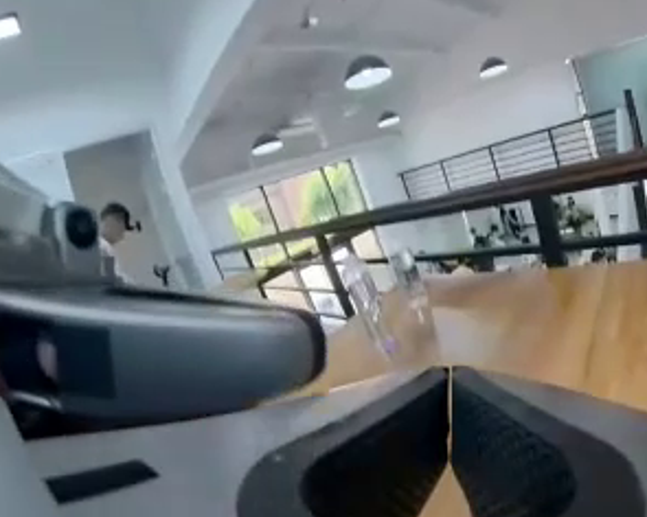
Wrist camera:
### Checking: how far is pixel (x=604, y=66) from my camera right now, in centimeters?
About 350.0 centimeters

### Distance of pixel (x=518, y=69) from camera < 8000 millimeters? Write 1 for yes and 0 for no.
1

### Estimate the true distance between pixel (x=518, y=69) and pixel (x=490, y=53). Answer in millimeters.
About 604 millimeters

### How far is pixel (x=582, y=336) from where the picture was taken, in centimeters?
About 44.6 centimeters

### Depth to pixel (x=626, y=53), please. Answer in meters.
About 3.149 meters

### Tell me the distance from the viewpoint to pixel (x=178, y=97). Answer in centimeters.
About 287.0 centimeters

